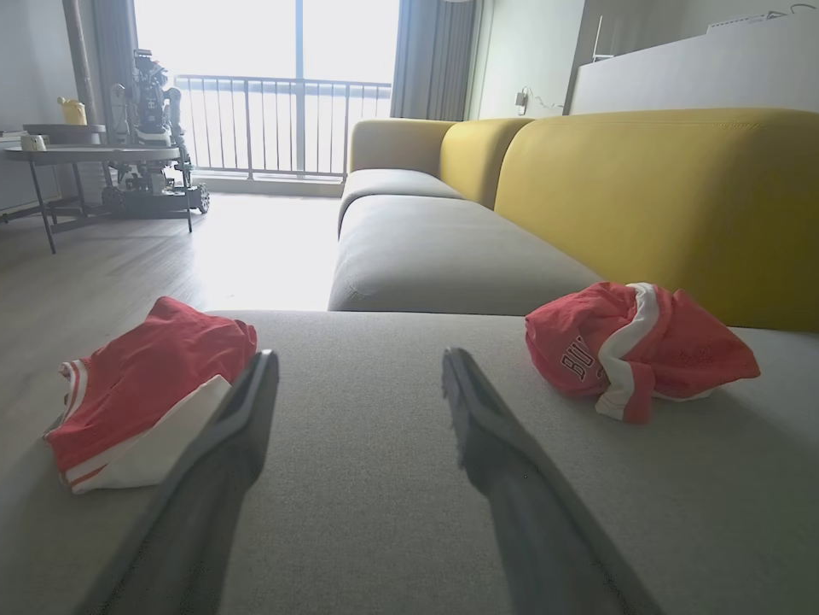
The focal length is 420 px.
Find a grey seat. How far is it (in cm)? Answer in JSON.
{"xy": [450, 261], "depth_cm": 83.5}
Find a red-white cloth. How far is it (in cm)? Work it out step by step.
Pixel: (628, 342)
Opposite edges: (550, 381), (712, 315)
Apparent size = sqrt((712 - 550)^2 + (381 - 315)^2) = 175 px
Real size: about 15.7 cm
Distance from the camera = focal length * real size / apparent size = 420 * 15.7 / 175 = 37.7 cm
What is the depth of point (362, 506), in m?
0.273
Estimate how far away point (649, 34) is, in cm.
162.2
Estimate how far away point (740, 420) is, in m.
0.356
